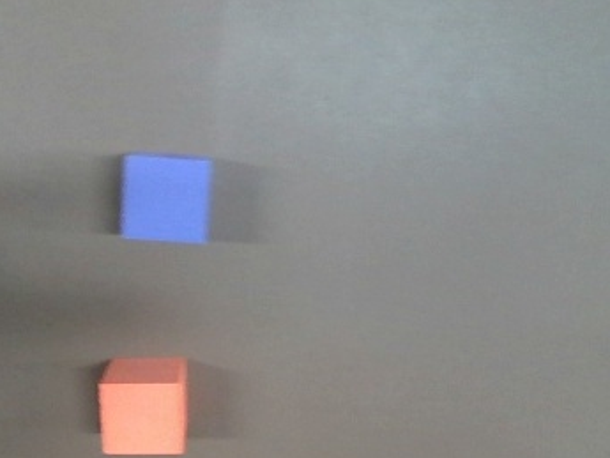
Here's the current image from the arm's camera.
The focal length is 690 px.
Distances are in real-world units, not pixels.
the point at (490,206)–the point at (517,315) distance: 3.8 inches
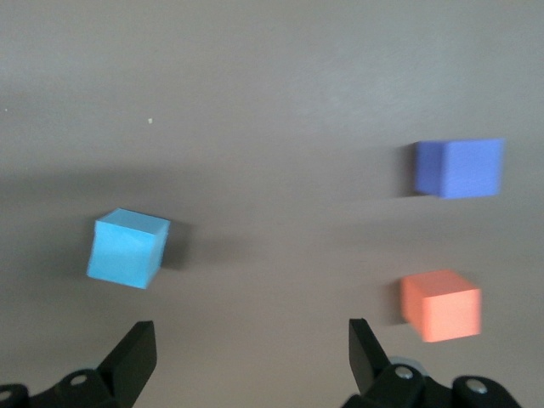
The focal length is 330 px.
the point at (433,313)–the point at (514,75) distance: 11.7 inches
